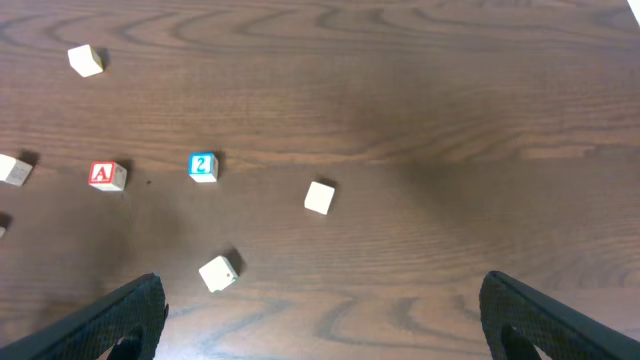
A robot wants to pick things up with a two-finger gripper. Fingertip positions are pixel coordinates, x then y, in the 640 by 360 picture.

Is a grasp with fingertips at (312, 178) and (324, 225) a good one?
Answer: Yes

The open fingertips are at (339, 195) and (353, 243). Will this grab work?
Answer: No

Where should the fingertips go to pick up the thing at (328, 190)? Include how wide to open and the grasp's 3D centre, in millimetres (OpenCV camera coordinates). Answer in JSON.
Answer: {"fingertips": [[300, 194], [337, 207]], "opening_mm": 52, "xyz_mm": [3, 31, 433]}

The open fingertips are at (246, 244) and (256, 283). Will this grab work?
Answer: No

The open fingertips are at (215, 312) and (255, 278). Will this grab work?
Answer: No

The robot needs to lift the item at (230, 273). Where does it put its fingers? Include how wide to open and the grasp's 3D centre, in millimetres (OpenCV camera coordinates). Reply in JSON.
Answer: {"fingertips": [[203, 287], [240, 262]], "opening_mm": 53, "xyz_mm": [-117, 119, 399]}

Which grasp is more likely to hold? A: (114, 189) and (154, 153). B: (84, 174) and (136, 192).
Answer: B

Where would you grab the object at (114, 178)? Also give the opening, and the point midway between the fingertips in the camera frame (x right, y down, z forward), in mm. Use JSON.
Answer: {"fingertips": [[85, 200], [139, 159]], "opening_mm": 85, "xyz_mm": [-276, 2, 436]}

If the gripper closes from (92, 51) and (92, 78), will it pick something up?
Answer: Yes

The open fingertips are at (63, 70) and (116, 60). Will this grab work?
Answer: Yes

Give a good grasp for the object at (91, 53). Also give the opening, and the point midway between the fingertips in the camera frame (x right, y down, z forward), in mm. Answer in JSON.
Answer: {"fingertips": [[72, 69], [108, 60]], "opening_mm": 54, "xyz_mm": [-350, -175, 497]}

